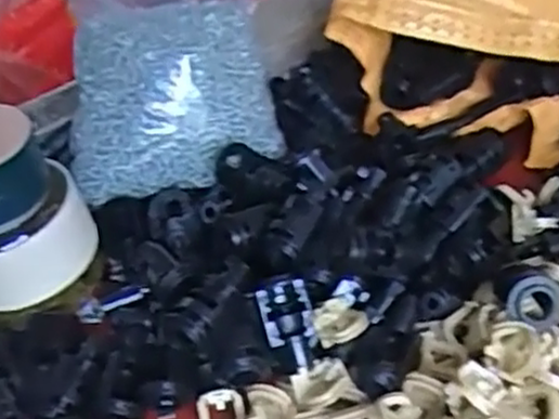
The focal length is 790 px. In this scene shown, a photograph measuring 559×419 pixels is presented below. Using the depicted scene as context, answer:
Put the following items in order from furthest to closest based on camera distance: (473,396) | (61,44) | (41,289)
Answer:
(61,44), (41,289), (473,396)

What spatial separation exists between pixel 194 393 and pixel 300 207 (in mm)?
109

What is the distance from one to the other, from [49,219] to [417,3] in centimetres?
25.3

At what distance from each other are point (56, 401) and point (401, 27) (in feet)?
0.945

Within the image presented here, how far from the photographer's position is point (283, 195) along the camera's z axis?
0.432 m

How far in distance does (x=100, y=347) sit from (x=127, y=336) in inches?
0.58

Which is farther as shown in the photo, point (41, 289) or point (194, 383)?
point (41, 289)

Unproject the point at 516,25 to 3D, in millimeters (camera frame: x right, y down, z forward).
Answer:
(148, -115, 479)

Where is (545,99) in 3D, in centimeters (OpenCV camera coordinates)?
(17.0, -7.1, 49.0)

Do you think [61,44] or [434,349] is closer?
[434,349]

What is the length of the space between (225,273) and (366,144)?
159 mm

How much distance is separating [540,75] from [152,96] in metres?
0.258

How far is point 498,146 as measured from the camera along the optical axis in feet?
1.628

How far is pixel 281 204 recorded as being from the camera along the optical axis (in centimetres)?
42.4

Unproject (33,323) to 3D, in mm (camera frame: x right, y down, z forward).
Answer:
(-135, 62, 448)

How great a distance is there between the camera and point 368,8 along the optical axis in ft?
1.601

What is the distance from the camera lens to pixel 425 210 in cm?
43.9

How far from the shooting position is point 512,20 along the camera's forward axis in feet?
1.584

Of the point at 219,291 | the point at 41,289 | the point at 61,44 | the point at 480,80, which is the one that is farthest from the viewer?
the point at 61,44

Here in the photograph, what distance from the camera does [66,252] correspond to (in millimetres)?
439

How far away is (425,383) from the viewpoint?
1.188 feet

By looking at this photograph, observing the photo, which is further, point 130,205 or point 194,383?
point 130,205

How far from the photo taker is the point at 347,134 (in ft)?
1.746
